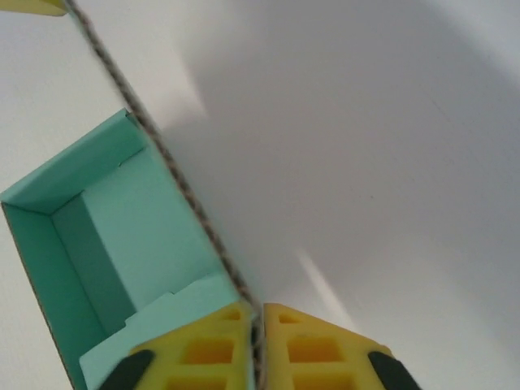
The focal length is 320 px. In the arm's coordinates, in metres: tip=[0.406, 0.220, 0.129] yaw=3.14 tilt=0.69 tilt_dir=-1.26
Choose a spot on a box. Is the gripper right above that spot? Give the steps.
Box: pixel (109, 237)
Where the gripper would land: (308, 284)
Gap right in the picture ≈ -0.144 m
Gap up in the picture ≈ 0.032 m
Picture right, in the arm's axes = (cos(yaw), sin(yaw)) = (cos(3.14), sin(3.14)) = (-1.000, 0.002)
Picture up, in the arm's axes = (-sin(yaw), cos(yaw)) = (-0.002, -1.000)
Move = gap right · picture right + gap up · picture up = -0.144 · (-1.000, 0.002) + 0.032 · (-0.002, -1.000) = (0.144, -0.032) m
Goal = tip + move = (0.406, 0.220) + (0.144, -0.032) = (0.550, 0.188) m
Distance to move = √(0.144² + (-0.032)²) = 0.148 m
Lined up (within 0.02 m)? 0.148 ≥ 0.02, so no
